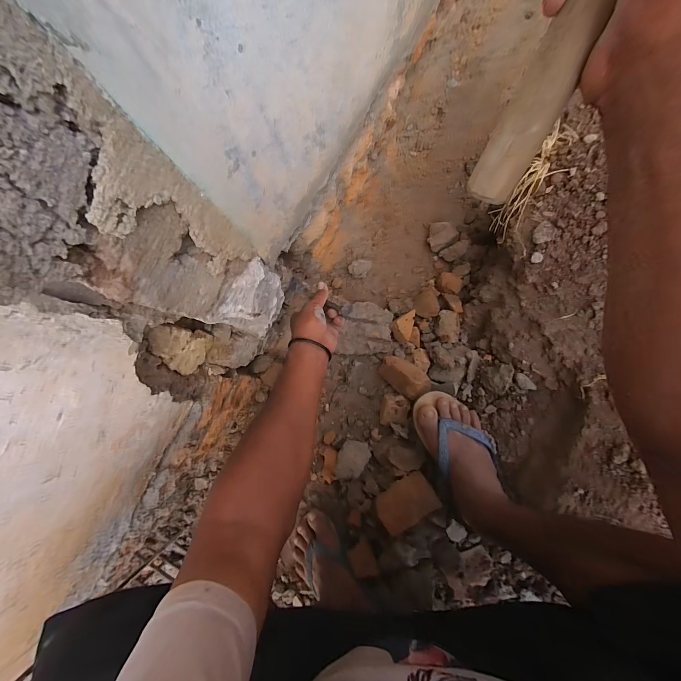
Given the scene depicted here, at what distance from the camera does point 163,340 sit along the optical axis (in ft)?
1.289

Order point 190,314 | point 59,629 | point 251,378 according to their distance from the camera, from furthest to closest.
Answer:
point 251,378
point 59,629
point 190,314

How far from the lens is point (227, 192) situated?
1.074 feet

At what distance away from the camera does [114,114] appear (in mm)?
156

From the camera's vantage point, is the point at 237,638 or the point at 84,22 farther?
the point at 237,638

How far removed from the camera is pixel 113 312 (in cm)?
27.8

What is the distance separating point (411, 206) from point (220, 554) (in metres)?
0.754

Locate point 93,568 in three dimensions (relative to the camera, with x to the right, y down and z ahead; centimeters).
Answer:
(-37.8, 34.9, 47.6)

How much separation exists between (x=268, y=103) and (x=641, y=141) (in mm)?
312

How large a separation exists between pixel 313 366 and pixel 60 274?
29.7 cm

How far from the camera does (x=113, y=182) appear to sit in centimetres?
17.0

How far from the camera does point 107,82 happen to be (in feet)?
0.612

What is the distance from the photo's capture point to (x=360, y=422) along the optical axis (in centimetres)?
69.0

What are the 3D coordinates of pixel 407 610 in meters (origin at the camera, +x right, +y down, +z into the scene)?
(0.122, 0.494, 0.568)

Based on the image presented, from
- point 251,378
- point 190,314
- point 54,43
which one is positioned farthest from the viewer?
point 251,378

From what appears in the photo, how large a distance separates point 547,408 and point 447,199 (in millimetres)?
513

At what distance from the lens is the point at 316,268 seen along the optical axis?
686mm

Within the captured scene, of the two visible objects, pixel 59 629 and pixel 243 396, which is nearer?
pixel 59 629

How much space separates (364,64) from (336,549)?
2.748 ft

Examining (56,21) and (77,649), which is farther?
(77,649)

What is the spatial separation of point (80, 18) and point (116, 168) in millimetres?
77

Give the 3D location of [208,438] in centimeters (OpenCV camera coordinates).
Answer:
(-26.6, 19.8, 62.9)

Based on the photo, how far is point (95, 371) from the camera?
29.1 centimetres
